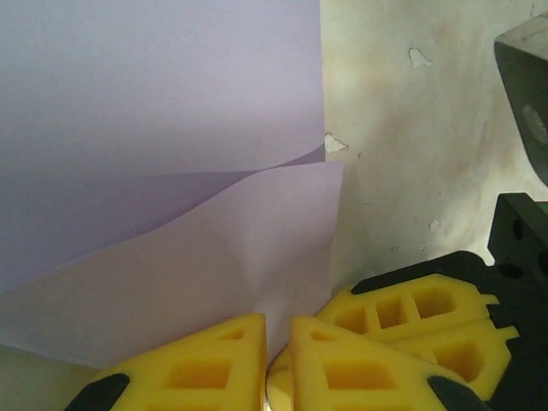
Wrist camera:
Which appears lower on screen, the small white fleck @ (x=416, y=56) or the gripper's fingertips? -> The gripper's fingertips
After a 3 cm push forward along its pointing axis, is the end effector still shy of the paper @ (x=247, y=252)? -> Nope
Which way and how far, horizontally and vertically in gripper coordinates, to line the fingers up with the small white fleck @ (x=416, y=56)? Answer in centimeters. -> Right 4.9 cm / up 5.2 cm
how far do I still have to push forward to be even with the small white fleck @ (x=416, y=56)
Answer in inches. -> Approx. 3.1 in
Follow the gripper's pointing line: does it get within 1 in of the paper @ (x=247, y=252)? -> Yep
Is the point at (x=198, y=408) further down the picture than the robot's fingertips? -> Yep
